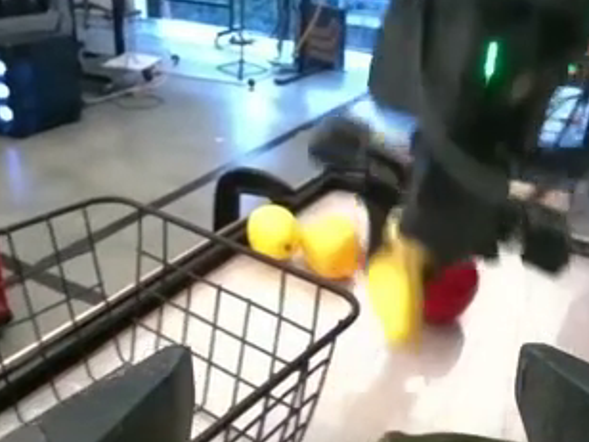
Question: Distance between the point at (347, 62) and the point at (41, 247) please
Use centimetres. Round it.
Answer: 278cm.

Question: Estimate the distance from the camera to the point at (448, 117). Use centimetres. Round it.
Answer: 31cm.

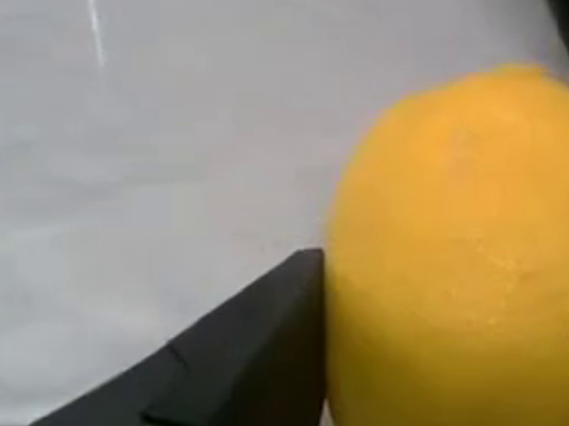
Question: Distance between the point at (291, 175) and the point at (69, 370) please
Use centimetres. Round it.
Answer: 6cm.

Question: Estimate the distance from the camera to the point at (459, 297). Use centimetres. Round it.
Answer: 8cm.

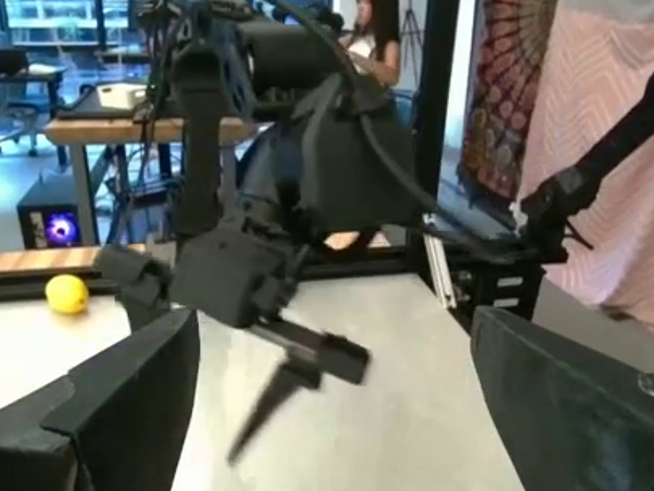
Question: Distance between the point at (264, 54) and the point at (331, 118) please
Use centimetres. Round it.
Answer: 8cm.

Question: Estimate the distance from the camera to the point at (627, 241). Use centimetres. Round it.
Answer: 252cm.

